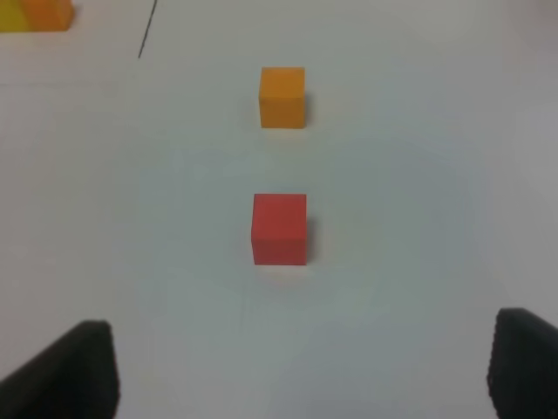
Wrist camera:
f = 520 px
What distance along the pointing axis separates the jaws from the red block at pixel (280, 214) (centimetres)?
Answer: 26.7 cm
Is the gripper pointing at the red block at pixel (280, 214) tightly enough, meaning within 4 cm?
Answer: no
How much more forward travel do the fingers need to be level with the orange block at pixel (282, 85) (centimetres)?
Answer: 39.2 cm
